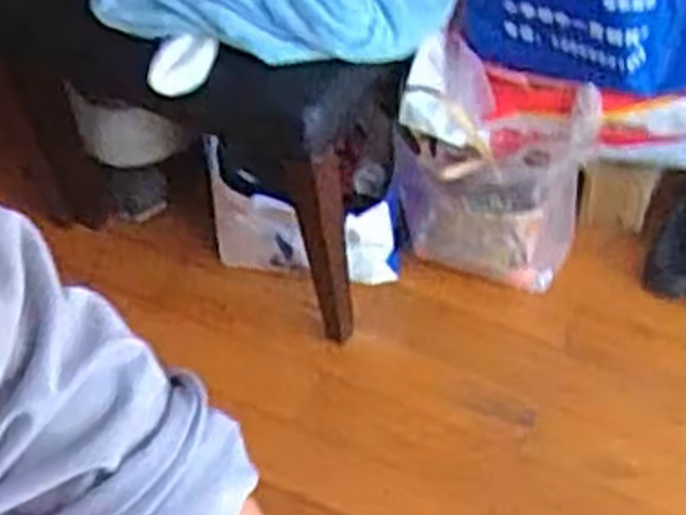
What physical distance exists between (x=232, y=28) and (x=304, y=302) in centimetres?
54.6

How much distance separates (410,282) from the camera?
5.367 feet

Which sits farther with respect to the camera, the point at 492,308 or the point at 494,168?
the point at 492,308

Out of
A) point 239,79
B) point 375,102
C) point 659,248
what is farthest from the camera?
point 659,248

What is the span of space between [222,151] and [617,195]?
590 mm

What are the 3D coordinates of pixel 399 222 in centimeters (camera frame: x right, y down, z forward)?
(8.9, -5.4, 162.7)

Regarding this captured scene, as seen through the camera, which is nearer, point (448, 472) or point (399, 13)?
point (399, 13)

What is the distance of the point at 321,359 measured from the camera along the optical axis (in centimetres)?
157.1

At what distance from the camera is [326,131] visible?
1.21 meters

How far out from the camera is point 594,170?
1.53m

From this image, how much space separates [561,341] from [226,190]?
21.14 inches

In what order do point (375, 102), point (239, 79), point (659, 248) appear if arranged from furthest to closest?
point (659, 248) > point (375, 102) > point (239, 79)

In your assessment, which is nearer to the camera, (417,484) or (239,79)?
(239,79)

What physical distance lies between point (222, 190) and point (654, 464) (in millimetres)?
716

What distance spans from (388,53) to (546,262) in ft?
1.58

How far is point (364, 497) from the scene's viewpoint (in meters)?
1.45

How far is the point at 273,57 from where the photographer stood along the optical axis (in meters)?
1.25

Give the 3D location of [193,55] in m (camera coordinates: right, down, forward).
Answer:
(-0.176, -0.243, 1.282)

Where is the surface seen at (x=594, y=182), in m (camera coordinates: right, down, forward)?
(0.378, -0.112, 1.542)

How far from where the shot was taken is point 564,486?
1.43 meters

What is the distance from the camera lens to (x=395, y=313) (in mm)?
1606

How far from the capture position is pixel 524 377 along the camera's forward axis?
152.5 cm

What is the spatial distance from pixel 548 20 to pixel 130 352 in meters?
0.97
